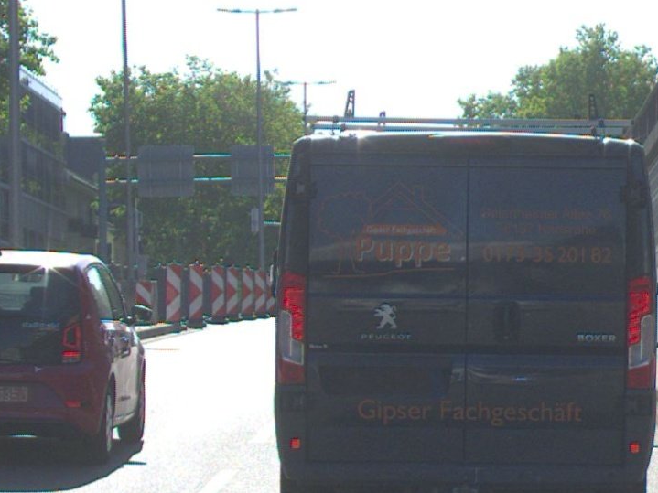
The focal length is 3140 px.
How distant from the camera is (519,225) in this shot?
1603 cm

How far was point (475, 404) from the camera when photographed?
632 inches

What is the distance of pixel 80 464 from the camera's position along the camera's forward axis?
21978 mm

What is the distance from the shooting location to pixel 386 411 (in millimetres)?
16066

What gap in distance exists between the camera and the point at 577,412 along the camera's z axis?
630 inches

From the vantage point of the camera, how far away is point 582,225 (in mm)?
16028

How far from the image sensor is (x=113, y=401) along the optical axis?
2109cm

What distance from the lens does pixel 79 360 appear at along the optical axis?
21.2m

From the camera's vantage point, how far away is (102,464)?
72.2 ft
